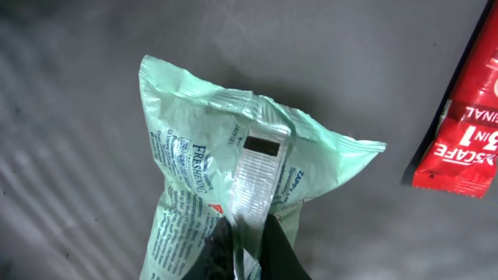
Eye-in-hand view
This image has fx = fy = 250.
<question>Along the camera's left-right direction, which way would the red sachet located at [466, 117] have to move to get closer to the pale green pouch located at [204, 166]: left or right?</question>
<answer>left</answer>
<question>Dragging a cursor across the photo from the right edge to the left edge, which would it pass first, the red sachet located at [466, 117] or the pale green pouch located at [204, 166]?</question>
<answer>the red sachet</answer>
